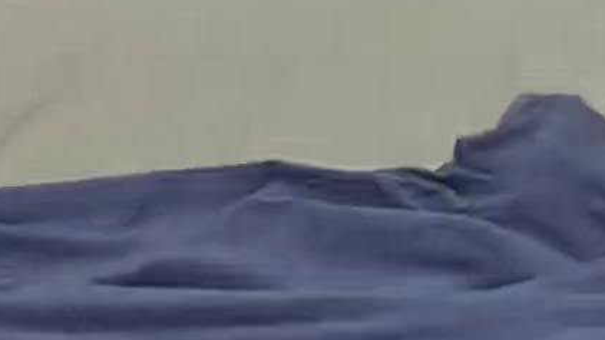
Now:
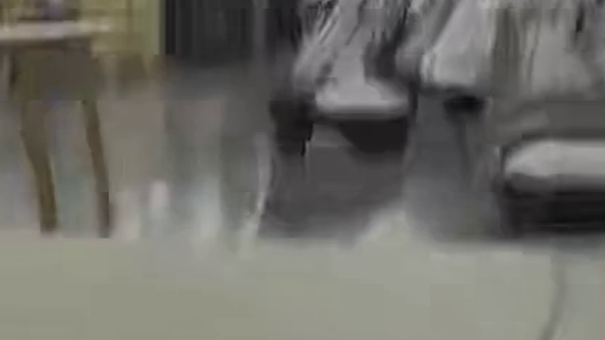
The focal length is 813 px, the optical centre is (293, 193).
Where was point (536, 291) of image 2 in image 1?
out of view
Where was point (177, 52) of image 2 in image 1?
out of view
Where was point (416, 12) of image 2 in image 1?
out of view
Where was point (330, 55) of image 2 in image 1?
out of view
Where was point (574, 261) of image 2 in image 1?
out of view
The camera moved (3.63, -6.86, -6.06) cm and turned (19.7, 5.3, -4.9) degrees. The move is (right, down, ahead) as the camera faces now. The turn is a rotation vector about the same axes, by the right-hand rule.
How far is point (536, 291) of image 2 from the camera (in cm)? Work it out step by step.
In image 1: out of view, so can't triangulate
Depth ≈ 96.2 cm
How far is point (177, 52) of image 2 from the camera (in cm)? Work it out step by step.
In image 1: out of view, so can't triangulate
Depth ≈ 849.1 cm
